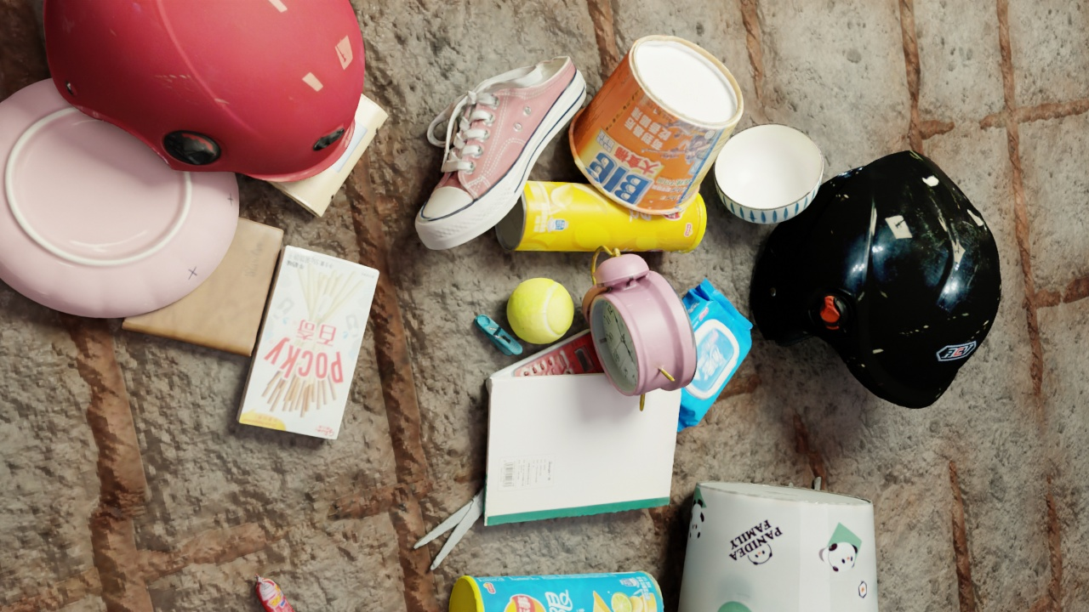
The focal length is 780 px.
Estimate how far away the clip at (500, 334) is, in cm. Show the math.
Opposite edges: (475, 317), (519, 355)
True size across the line of sight ~ 5.7 cm
Size in pixels = sqrt((519 - 475)**2 + (355 - 317)**2) = 58 px
Distance from the camera = focal length * true size / size in pixels = 780 * 5.7 / 58 = 76.7 cm
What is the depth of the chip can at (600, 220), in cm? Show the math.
Opposite edges: (495, 225), (705, 230)
True size across the line of sight ~ 21.4 cm
Size in pixels = sqrt((705 - 495)**2 + (230 - 225)**2) = 210 px
Distance from the camera = focal length * true size / size in pixels = 780 * 21.4 / 210 = 79.5 cm
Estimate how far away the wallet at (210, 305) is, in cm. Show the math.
Opposite edges: (241, 217), (204, 346)
True size across the line of sight ~ 11.1 cm
Size in pixels = sqrt((241 - 204)**2 + (346 - 217)**2) = 134 px
Distance from the camera = focal length * true size / size in pixels = 780 * 11.1 / 134 = 64.6 cm
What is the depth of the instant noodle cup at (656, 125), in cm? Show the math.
Opposite edges: (715, 57), (605, 195)
True size across the line of sight ~ 17.2 cm
Size in pixels = sqrt((715 - 605)**2 + (195 - 57)**2) = 176 px
Distance from the camera = focal length * true size / size in pixels = 780 * 17.2 / 176 = 76.2 cm
